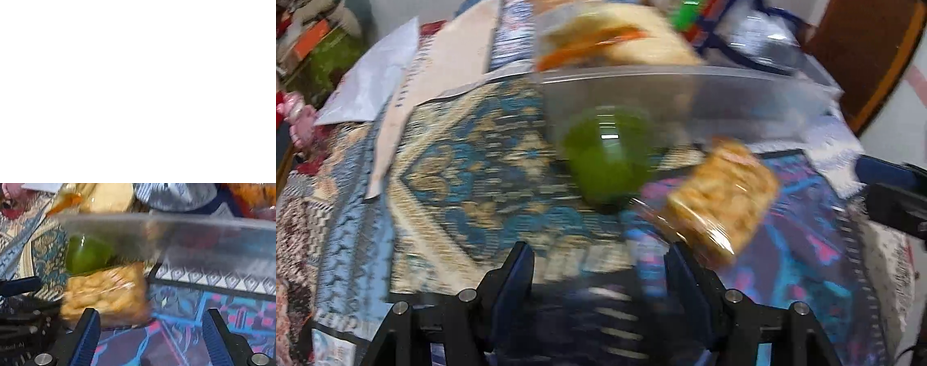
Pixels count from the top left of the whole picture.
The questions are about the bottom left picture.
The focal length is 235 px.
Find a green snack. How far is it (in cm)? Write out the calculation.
Location: (85, 253)
Edge pixels: (65, 255), (115, 255)
Size in the image = 115 − 65 = 50 px
Actual size ≈ 5.4 cm
Distance from the camera = focal length × actual size / size in the image = 235 × 5.4 / 50 = 25.4 cm
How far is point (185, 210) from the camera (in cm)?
16.1
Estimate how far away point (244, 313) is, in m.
0.175
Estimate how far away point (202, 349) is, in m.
0.163
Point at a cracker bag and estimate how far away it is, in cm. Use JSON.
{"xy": [108, 294], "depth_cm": 18.4}
